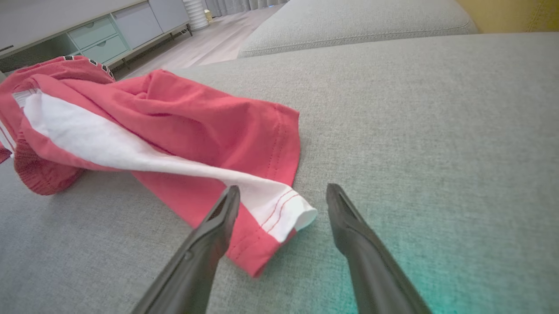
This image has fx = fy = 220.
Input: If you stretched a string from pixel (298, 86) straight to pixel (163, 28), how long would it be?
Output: Looks like 294.2 centimeters.
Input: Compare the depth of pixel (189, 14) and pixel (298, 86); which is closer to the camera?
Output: Closer: pixel (298, 86)
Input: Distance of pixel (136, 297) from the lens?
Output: 11.5 centimeters.
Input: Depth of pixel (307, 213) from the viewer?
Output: Maybe 10.4 centimeters.
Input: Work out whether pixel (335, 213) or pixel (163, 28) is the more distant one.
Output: I think pixel (163, 28).
